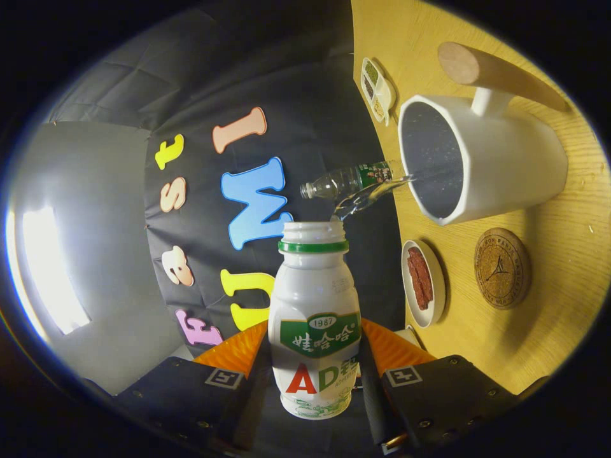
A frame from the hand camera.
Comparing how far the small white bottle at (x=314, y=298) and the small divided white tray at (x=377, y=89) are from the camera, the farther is the small divided white tray.
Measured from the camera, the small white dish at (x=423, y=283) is 30.7 centimeters away.
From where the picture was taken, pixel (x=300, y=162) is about 74.9 centimeters away.
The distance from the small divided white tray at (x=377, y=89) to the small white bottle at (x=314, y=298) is 46.5 centimeters.
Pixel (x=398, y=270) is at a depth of 67.0 centimeters.
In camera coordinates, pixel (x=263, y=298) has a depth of 81.2 centimeters.
